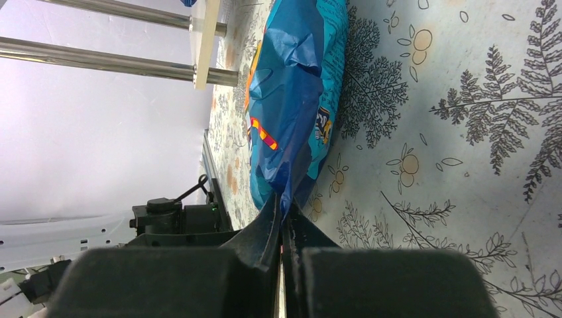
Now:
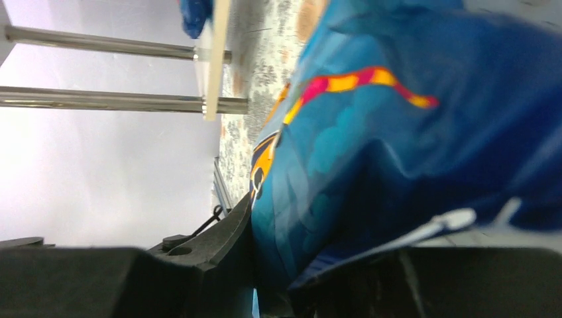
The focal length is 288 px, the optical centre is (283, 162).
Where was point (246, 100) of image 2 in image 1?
[237, 73]
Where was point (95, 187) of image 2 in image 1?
[85, 147]
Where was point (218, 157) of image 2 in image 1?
[208, 129]
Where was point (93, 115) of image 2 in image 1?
[86, 76]
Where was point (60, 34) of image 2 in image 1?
out of view
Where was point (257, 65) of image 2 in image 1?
[248, 39]
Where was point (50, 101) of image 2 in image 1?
[43, 55]
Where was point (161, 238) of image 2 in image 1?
[146, 200]
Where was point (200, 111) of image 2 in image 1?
[191, 80]
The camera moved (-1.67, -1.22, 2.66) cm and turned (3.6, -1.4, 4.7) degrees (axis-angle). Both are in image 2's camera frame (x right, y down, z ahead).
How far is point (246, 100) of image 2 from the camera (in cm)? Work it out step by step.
In image 1: (237, 73)
Lens distortion: small
With the camera's turn undone = (237, 73) rotated by (-3.6, 1.4, -4.7) degrees = (239, 96)
Disparity in x = 239 − 246 = -7 px, too small to triangulate
Depth ≈ 44.2 cm
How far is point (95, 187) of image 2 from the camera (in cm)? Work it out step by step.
In image 1: (85, 147)
Lens distortion: small
With the camera's turn undone = (85, 147) rotated by (-3.6, 1.4, -4.7) degrees = (95, 181)
Disparity in y = 181 − 187 = -6 px, too small to triangulate
Depth ≈ 68.0 cm
